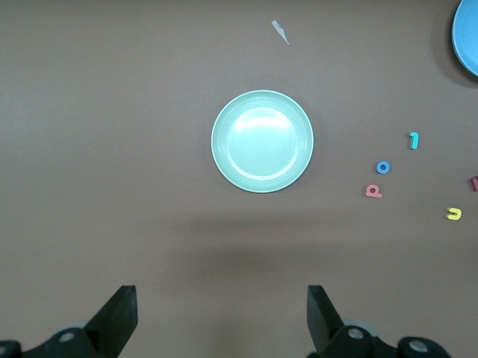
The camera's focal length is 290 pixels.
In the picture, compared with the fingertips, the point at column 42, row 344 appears lower.
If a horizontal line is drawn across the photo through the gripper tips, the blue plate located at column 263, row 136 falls above it.
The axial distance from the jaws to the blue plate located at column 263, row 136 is 42 cm.
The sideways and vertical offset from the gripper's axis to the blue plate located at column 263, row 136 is 5 cm right and 12 cm up.
